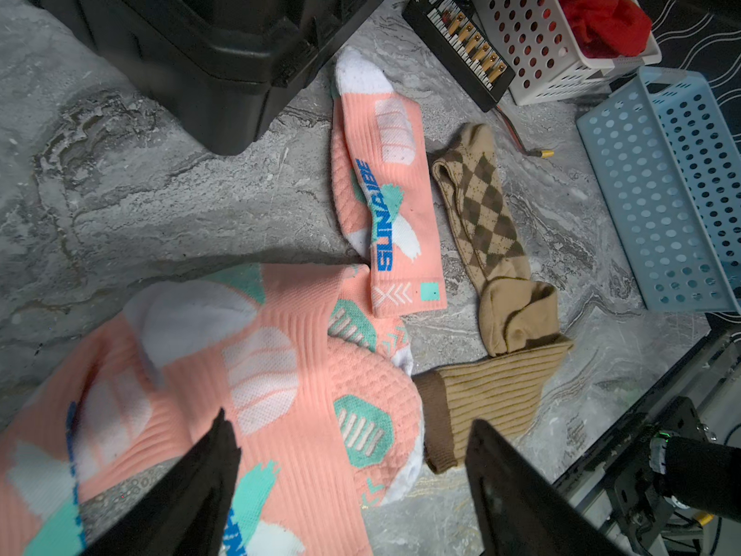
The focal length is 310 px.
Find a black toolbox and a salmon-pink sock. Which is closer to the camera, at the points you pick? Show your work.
Black toolbox: at (223, 60), depth ≈ 13.4 cm
Salmon-pink sock: at (380, 122), depth ≈ 27.2 cm
Compare the depths: 13.4 < 27.2
Closer to the camera: black toolbox
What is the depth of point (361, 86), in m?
0.262
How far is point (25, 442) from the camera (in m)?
0.144
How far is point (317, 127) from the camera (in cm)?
27.4
